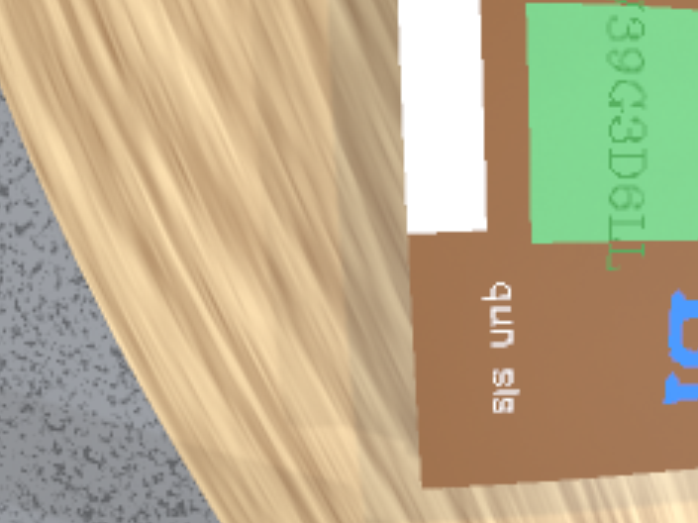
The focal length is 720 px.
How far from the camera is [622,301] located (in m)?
0.087

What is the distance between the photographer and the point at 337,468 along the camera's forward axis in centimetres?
10.5

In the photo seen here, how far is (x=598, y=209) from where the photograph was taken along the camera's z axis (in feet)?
0.278

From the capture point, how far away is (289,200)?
0.098 m

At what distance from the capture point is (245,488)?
107 millimetres

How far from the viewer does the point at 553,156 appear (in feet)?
0.276

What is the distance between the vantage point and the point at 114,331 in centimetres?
10.4

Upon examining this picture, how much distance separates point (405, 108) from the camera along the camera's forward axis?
0.085 m
